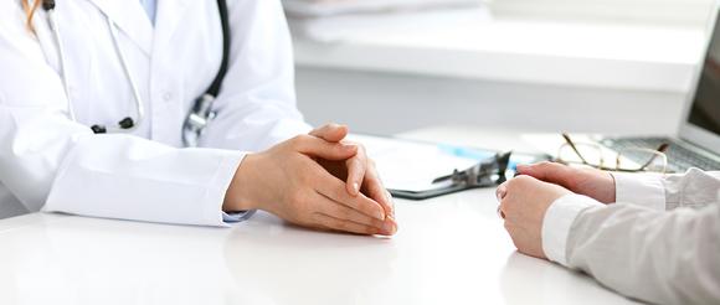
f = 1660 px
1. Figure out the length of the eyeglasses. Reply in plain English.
It's about 0.5 ft long.
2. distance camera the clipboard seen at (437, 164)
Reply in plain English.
I'd estimate 7.2 ft.
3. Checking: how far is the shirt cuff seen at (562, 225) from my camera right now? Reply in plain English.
Approximately 5.7 ft.
